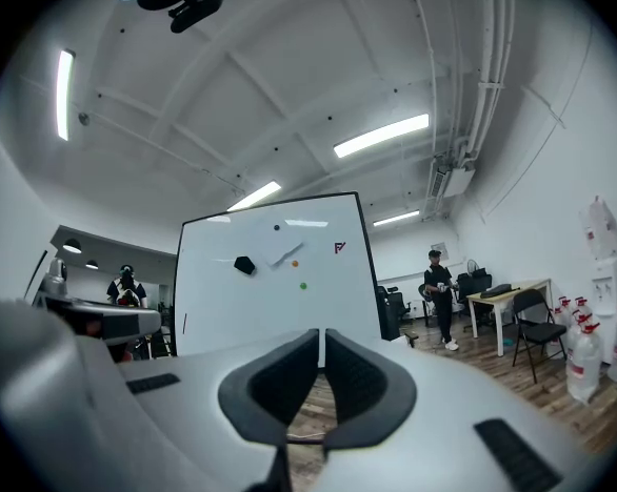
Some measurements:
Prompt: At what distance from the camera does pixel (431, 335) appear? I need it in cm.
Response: Roughly 255.9 cm from the viewpoint.

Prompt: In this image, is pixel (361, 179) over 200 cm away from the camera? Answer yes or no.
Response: yes

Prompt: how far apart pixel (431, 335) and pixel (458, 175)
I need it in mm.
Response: About 3378 mm, straight-line.

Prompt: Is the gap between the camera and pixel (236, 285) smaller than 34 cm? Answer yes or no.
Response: no

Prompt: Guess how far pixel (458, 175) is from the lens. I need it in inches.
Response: Roughly 85.7 in from the viewpoint.

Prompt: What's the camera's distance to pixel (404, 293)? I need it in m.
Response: About 4.375 m.

